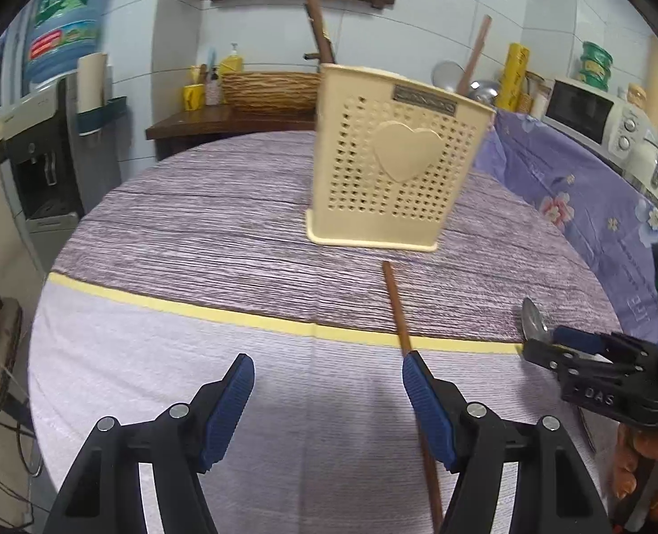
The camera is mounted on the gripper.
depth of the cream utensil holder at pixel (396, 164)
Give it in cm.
Approximately 20.1 centimeters.
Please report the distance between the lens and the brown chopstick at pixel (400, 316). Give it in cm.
19.2 centimeters.
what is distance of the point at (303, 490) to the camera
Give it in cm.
I'd say 10.0 centimeters.
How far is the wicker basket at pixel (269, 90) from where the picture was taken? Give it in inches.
It's roughly 25.5 inches from the lens.
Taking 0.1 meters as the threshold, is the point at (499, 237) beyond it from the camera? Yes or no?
yes
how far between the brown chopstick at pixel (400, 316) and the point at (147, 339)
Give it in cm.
Looks like 17.8 centimeters.
